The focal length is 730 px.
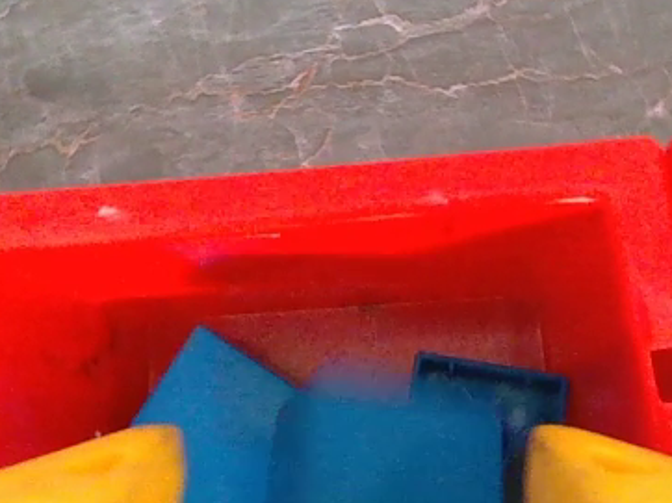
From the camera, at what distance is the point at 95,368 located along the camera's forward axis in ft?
0.52

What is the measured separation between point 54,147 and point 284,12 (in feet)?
0.25

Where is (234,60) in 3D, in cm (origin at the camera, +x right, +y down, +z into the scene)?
(-2.9, -5.5, 20.6)

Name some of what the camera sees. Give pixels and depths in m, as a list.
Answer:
- blurred blue brick (383, 492): 0.110 m

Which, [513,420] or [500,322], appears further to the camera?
[500,322]

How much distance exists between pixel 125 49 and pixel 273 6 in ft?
0.15

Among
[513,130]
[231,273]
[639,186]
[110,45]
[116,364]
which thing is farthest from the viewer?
[110,45]

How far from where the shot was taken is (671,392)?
0.10m

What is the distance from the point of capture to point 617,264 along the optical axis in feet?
0.34

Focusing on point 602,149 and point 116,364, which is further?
point 116,364

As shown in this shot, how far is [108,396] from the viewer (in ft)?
0.54

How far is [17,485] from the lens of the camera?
0.252ft

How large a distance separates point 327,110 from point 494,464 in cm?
11.5

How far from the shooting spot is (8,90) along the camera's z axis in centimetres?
21.4

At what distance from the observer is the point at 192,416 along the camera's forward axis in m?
0.15

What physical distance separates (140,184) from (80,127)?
10.5 cm

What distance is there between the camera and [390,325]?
7.07 inches

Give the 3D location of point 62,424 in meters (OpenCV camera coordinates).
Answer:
(-0.053, 0.033, 0.145)
